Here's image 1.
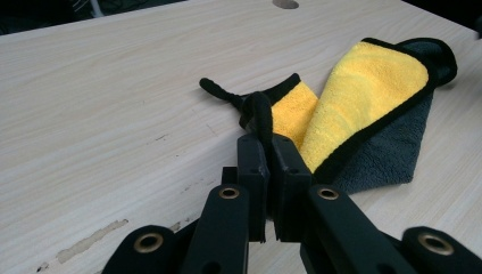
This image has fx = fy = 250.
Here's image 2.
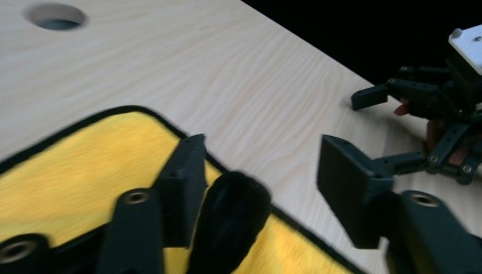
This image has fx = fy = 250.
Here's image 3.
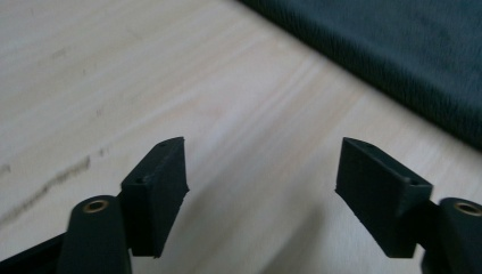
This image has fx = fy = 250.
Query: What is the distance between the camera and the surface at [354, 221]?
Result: About 4.4 inches.
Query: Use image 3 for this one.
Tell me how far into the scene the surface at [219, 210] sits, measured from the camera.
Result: About 4.5 inches.
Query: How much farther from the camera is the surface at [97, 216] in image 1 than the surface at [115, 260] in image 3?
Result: 5.2 inches.
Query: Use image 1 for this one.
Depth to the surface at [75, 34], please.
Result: About 12.9 inches.
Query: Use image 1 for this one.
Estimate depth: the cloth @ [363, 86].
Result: About 10.6 inches.
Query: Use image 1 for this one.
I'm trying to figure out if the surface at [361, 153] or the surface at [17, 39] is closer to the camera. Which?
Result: The surface at [361, 153].
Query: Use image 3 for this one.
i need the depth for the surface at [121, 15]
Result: About 7.0 inches.
